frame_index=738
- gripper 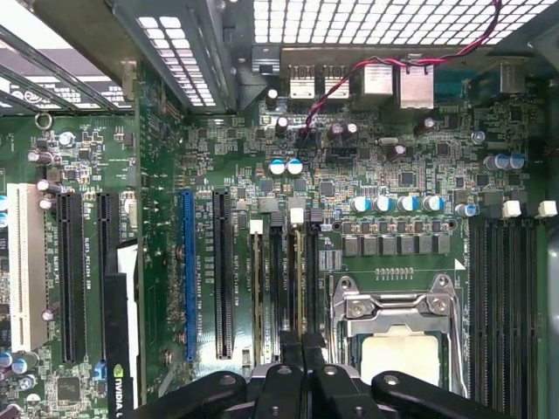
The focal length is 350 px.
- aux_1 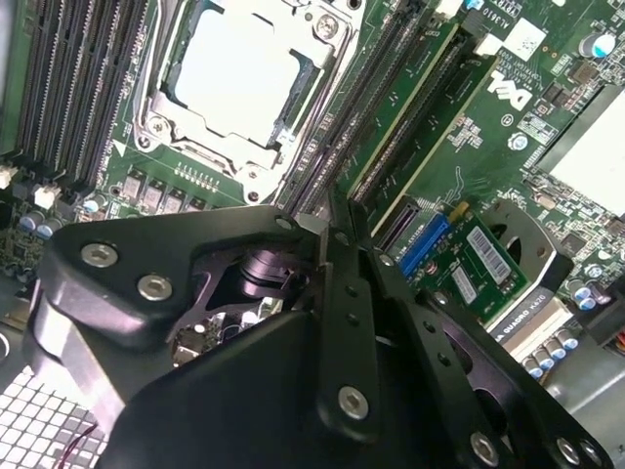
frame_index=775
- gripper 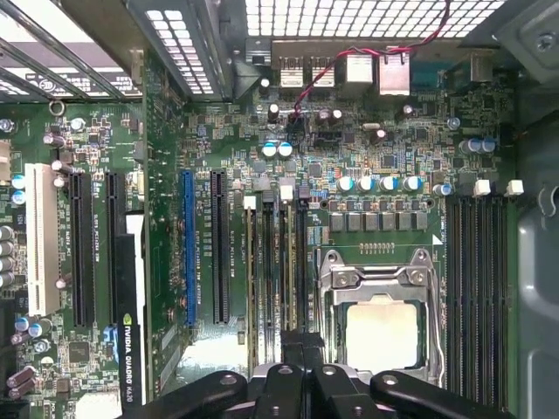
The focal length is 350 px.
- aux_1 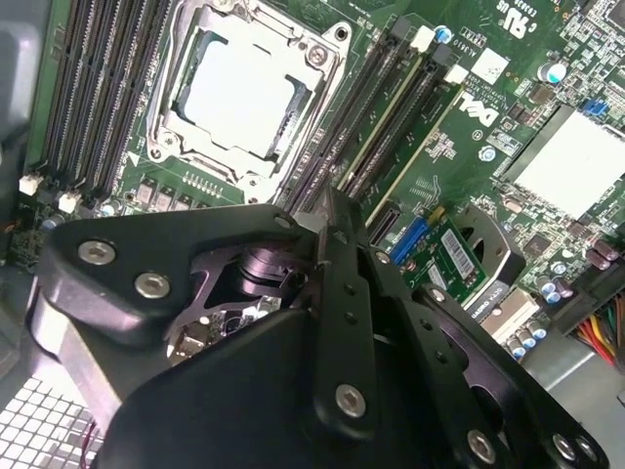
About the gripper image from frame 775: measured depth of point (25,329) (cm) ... 19.8
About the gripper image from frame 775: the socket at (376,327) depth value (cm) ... 20.7
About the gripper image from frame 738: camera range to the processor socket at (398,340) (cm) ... 18.9
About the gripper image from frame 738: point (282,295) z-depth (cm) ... 19.1
